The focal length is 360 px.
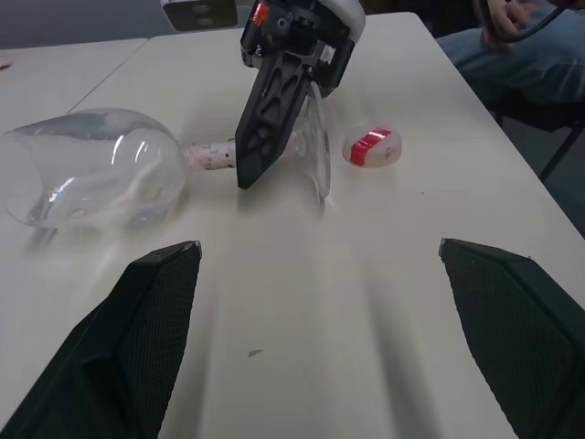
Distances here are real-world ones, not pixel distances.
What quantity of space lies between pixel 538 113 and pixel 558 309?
1.11 metres

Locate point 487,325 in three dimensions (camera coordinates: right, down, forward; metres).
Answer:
(0.044, 0.023, 0.079)

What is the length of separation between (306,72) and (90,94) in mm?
301

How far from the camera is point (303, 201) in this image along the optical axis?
0.733ft

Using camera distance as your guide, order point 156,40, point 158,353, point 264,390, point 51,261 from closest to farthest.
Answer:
point 158,353, point 264,390, point 51,261, point 156,40

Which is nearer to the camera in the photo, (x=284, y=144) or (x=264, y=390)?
(x=264, y=390)

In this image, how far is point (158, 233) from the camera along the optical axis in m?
0.21

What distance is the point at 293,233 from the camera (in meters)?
0.20

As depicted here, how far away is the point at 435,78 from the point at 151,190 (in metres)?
0.28

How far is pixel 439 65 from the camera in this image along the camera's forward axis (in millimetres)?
362

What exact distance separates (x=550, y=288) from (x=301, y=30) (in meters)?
0.17

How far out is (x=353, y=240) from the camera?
196 millimetres

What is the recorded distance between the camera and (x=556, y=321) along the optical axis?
0.06 metres

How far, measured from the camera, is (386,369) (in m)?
0.14

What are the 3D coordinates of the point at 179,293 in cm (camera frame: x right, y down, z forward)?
(-2.7, 1.7, 8.6)

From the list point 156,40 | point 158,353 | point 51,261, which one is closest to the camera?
point 158,353

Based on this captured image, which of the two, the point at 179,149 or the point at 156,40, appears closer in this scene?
the point at 179,149

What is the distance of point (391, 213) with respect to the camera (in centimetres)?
20.9

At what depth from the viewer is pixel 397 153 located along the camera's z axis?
0.24m

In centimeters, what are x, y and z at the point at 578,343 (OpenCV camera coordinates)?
(4.6, 2.0, 5.7)

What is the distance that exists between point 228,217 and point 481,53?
882 millimetres

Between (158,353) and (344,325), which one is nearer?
(158,353)

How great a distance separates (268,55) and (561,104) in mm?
1030
